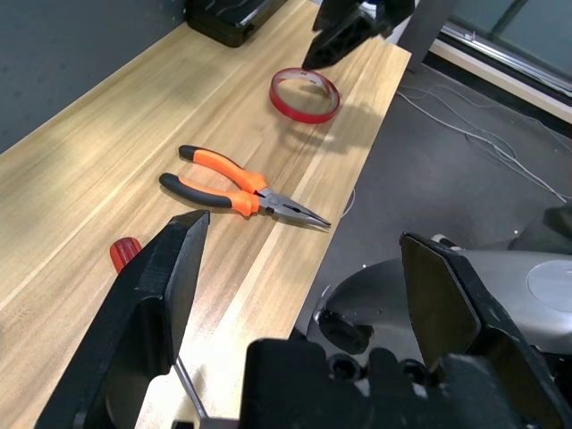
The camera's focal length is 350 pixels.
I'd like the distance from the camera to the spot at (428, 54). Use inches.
68.5 inches.
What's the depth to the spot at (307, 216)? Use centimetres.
33.5 centimetres.
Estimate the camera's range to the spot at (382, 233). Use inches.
43.7 inches.
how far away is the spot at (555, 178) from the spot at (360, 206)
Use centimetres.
99.4 centimetres.
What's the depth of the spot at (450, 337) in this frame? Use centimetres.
9.2 centimetres.
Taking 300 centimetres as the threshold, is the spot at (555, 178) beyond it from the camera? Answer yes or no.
No.
